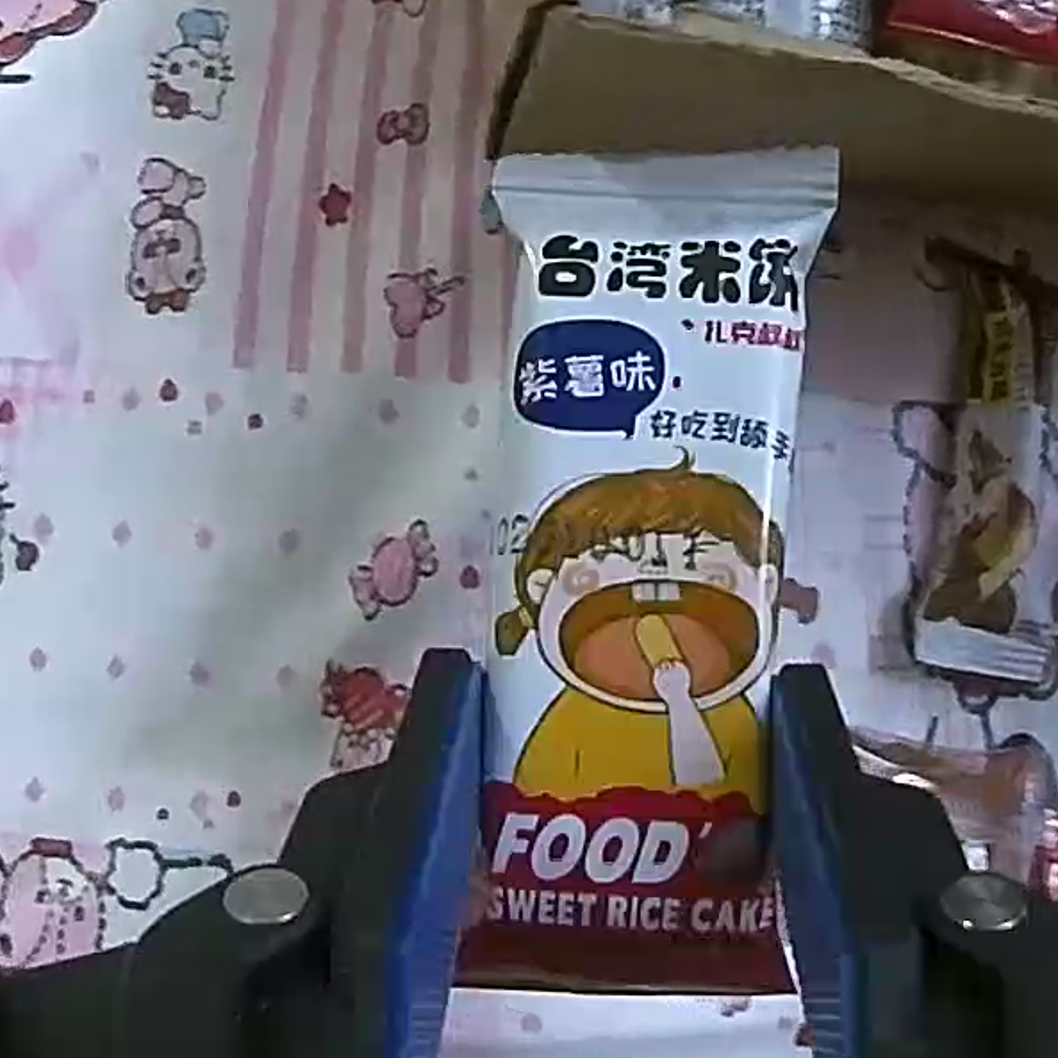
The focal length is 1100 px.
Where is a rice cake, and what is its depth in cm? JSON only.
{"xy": [650, 557], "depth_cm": 11.8}
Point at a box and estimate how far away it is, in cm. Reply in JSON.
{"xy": [971, 111], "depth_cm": 13.3}
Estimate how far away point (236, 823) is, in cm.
17.0
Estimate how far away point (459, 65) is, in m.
0.211
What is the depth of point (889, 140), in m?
0.160
